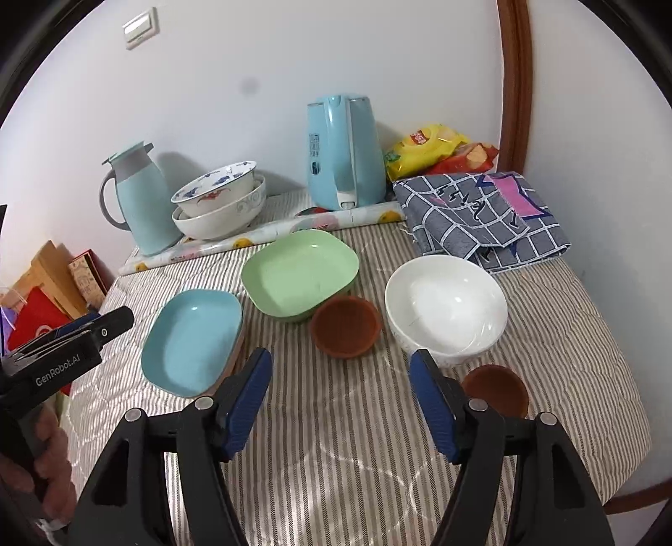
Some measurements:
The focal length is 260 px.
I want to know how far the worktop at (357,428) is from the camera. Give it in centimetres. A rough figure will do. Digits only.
21
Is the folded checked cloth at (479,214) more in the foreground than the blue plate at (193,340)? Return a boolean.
False
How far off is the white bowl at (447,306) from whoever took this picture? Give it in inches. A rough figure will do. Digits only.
11
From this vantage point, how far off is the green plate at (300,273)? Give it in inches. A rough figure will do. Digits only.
14
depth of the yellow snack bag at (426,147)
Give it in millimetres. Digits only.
426
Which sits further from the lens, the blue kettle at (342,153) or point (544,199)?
point (544,199)
